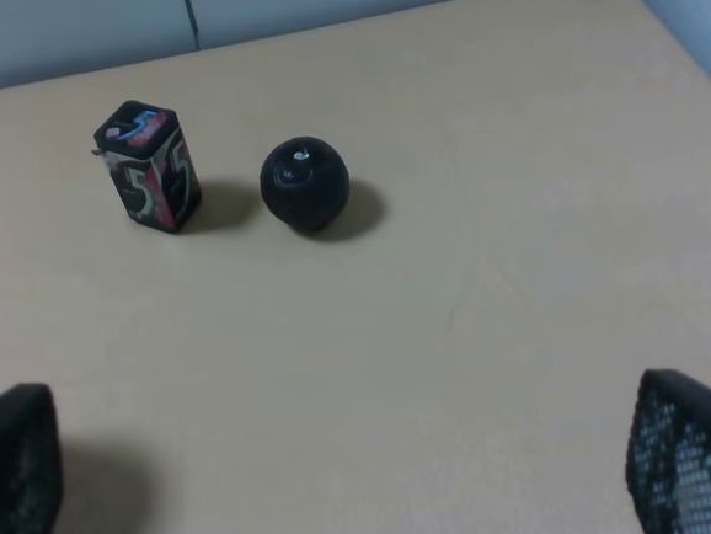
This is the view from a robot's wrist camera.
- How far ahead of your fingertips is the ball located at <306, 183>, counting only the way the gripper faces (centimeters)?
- The ball located at <306, 183> is 34.6 cm ahead.
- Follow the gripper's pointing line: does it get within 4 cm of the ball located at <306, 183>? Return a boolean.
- false
